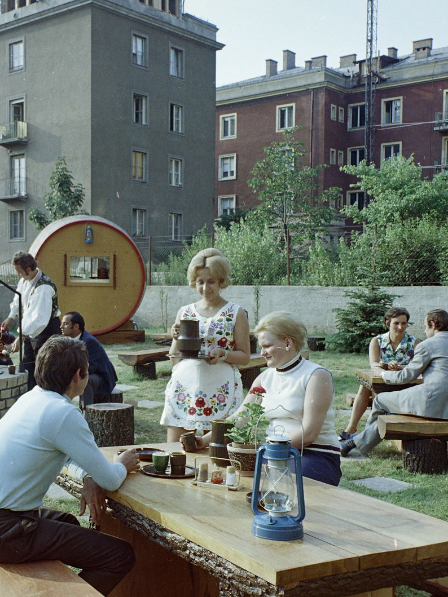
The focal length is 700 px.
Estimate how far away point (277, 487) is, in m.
2.350
